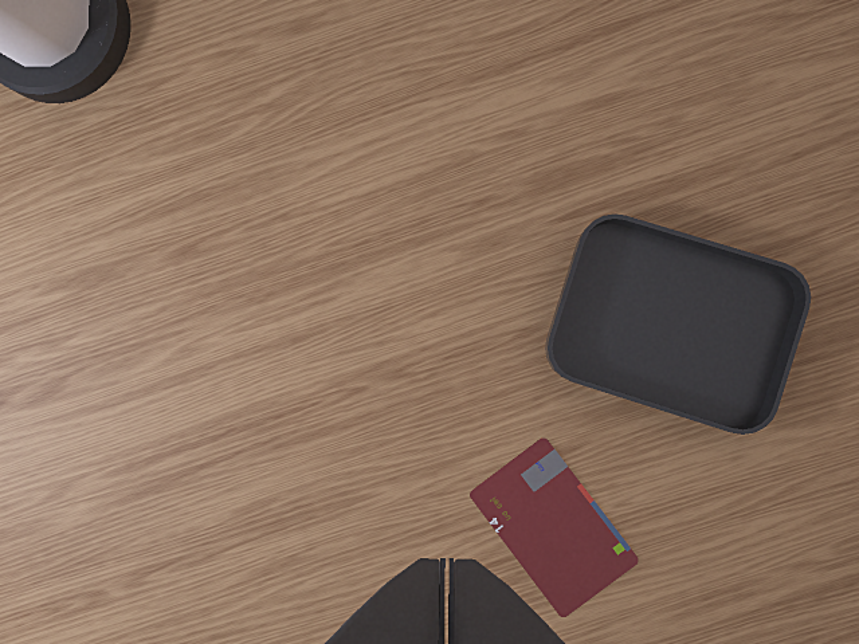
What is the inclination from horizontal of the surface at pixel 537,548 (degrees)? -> About 0°.
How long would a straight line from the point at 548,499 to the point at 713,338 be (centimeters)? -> About 13 centimeters.
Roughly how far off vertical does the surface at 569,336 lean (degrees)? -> About 90°.
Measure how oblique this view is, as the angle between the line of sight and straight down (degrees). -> About 5°.
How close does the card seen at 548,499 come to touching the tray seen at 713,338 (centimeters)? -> About 3 centimeters.
